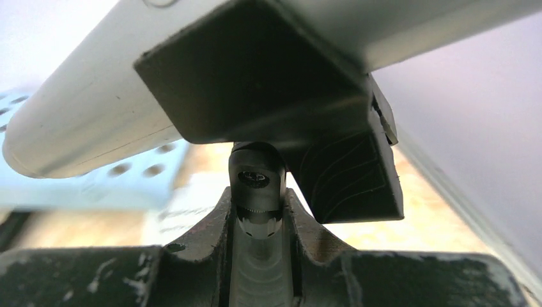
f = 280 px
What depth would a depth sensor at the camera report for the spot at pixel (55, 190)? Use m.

roughly 0.263 m

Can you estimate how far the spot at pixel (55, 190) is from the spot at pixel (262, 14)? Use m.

roughly 0.298 m

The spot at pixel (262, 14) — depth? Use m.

roughly 0.057 m

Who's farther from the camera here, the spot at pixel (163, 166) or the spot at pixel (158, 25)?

the spot at pixel (163, 166)

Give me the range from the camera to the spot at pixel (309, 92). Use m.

roughly 0.068 m

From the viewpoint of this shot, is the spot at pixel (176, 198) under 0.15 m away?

no

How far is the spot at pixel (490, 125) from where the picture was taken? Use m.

roughly 0.337 m

